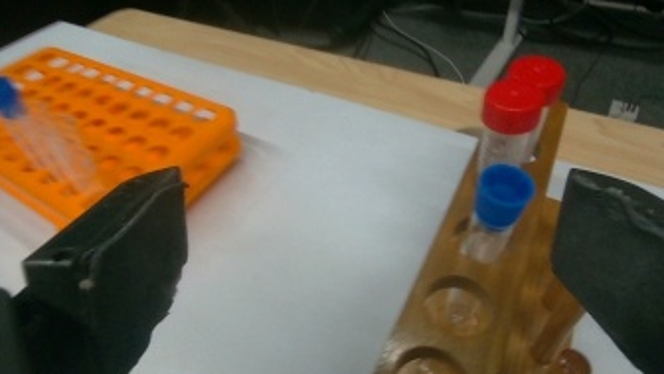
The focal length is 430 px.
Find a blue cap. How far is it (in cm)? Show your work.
Pixel: (504, 181)
Opposite edges: (486, 226), (515, 167)
Span in pixels = sqrt((515 - 486)**2 + (226 - 167)**2) = 66 px
Actual span ~ 2.1 cm
Distance = focal length * actual span / span in pixels = 430 * 2.1 / 66 = 13.7 cm
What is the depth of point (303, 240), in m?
0.278
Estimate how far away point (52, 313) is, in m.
0.059
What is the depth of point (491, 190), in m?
0.133
